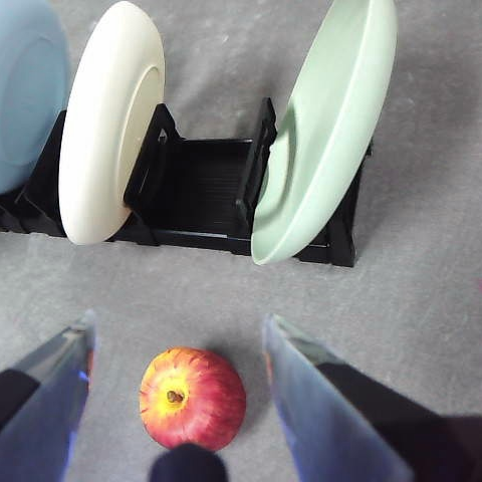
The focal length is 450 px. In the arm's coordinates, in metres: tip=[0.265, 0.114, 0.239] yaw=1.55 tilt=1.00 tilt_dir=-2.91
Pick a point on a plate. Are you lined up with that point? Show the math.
Plate: at (118, 82)
Going straight down, the gripper lands at: (297, 449)
Gap right in the image ≈ -0.062 m
Gap up in the image ≈ 0.200 m
Image right, in the arm's axes = (cos(yaw), sin(yaw)) = (cos(1.55), sin(1.55)) = (0.021, 1.000)
Image up, in the arm's axes = (-sin(yaw), cos(yaw)) = (-1.000, 0.021)
Move = gap right × image right + gap up × image up = -0.062 × (0.021, 1.000) + 0.200 × (-1.000, 0.021) = (-0.201, -0.058) m
New position = tip + move = (0.265, 0.114) + (-0.201, -0.058) = (0.064, 0.056) m
Distance to move = √((-0.201)² + (-0.058)²) = 0.209 m
Lined up (within 0.02 m)? 0.209 ≥ 0.02, so no
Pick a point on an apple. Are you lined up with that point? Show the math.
Apple: at (192, 392)
Going straight down, the gripper lands at: (297, 449)
Gap right in the image ≈ -0.055 m
Gap up in the image ≈ 0.028 m
Image right, in the arm's axes = (cos(yaw), sin(yaw)) = (cos(1.55), sin(1.55)) = (0.021, 1.000)
Image up, in the arm's axes = (-sin(yaw), cos(yaw)) = (-1.000, 0.021)
Move = gap right × image right + gap up × image up = -0.055 × (0.021, 1.000) + 0.028 × (-1.000, 0.021) = (-0.029, -0.054) m
New position = tip + move = (0.265, 0.114) + (-0.029, -0.054) = (0.236, 0.060) m
Distance to move = √((-0.029)² + (-0.054)²) = 0.061 m
Lined up (within 0.02 m)? 0.061 ≥ 0.02, so no
